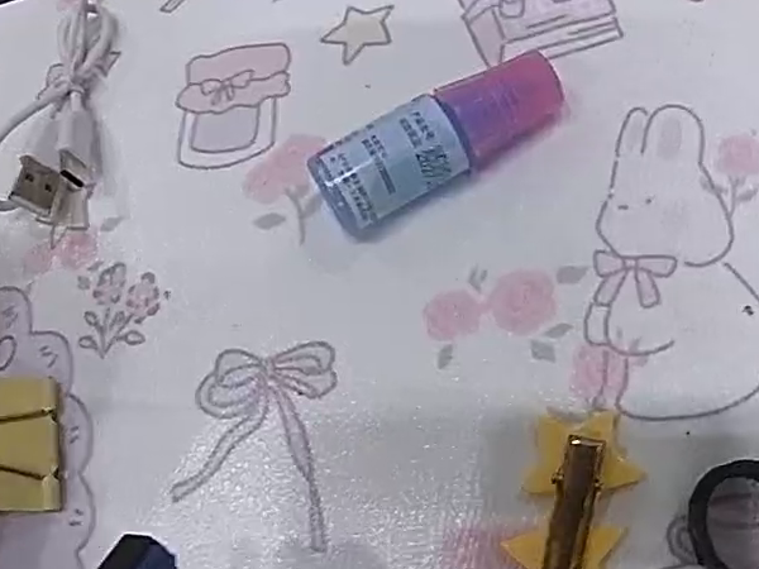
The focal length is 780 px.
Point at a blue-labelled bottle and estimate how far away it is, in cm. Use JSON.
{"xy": [435, 146], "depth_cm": 15.6}
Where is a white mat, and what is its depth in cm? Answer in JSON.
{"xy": [716, 320], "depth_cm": 15.6}
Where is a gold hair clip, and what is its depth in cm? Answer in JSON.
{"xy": [566, 556], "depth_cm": 14.1}
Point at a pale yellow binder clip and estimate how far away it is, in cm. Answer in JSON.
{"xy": [24, 444], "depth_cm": 16.3}
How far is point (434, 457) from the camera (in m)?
0.15
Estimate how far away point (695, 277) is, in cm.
15.9
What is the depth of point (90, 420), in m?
0.17
